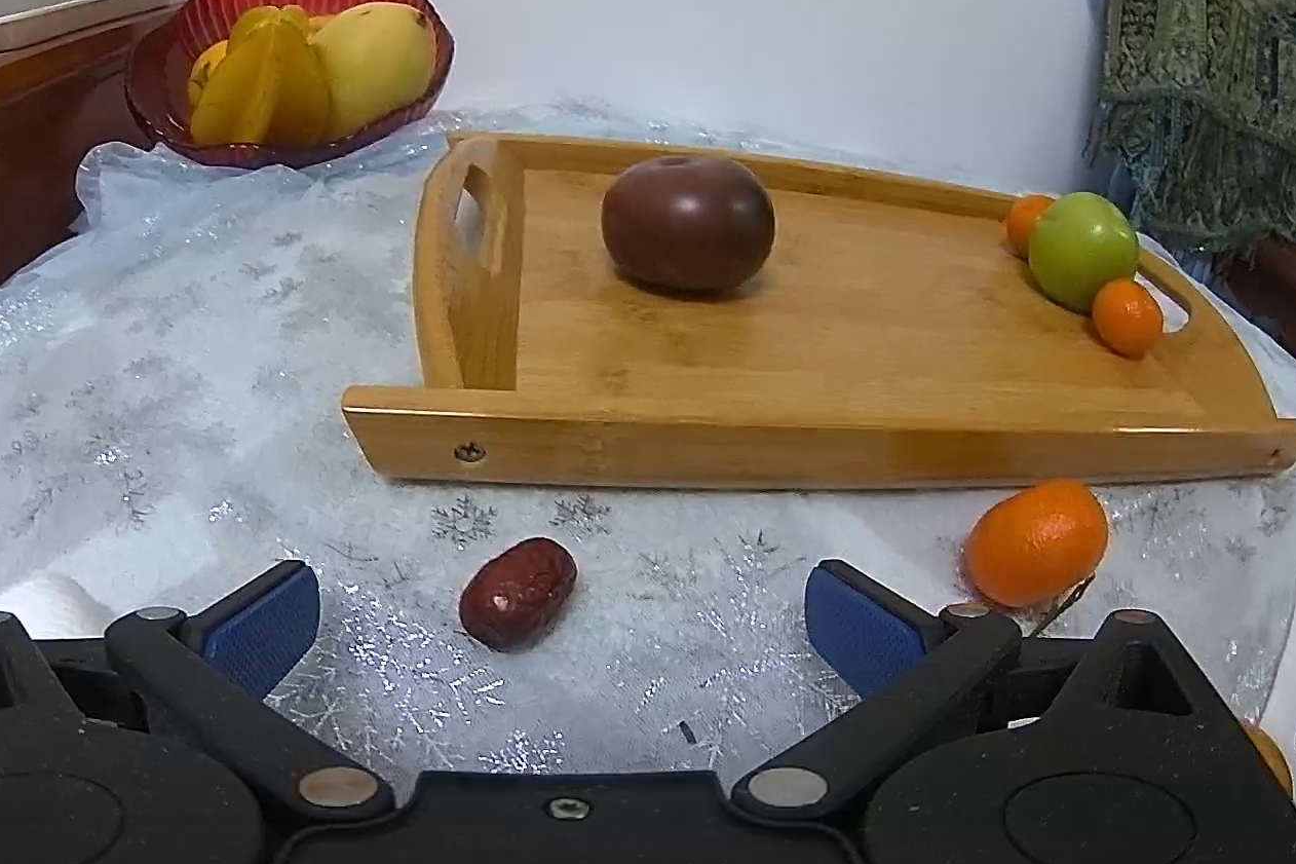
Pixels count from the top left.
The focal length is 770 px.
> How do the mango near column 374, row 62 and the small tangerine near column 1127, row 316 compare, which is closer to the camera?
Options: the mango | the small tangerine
the small tangerine
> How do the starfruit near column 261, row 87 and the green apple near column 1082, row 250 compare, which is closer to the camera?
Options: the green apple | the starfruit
the green apple
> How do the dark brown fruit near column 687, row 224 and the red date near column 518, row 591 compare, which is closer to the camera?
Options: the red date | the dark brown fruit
the red date
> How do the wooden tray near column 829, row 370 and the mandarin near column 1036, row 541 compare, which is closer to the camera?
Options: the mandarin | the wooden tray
the mandarin
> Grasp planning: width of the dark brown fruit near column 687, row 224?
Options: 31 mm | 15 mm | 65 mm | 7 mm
65 mm
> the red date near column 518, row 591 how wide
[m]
0.020 m.
